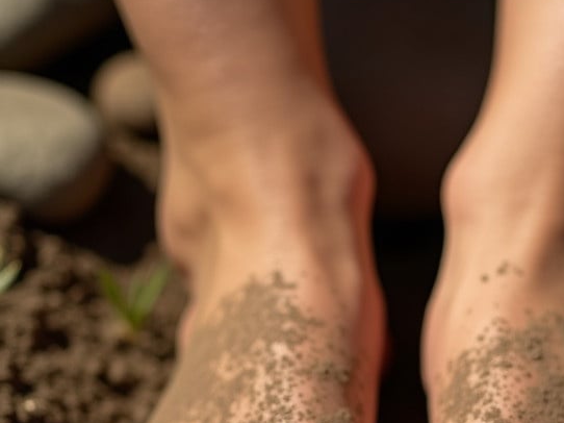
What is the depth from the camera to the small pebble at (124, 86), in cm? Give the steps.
Edges: (129, 51), (129, 131)
Physical size across the view: about 3.4 cm
Size in pixels = 131 - 51 = 80 px
Focal length: about 1470 px
Depth = focal length * physical size / size in pixels = 1470 * 3.4 / 80 = 62.5 cm
